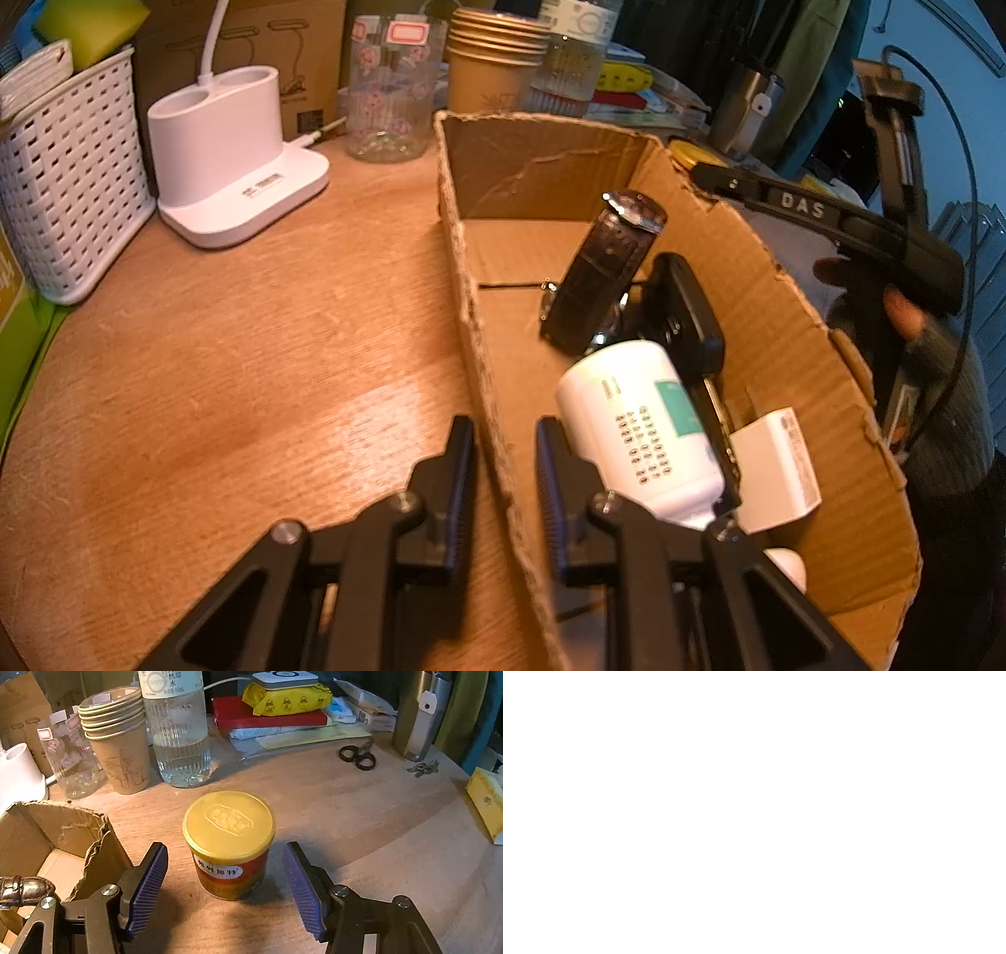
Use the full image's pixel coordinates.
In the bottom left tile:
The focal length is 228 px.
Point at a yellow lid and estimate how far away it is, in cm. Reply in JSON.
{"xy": [229, 843], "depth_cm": 12.3}
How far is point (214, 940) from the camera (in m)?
0.128
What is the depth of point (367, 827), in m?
0.195
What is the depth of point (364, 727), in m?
0.349
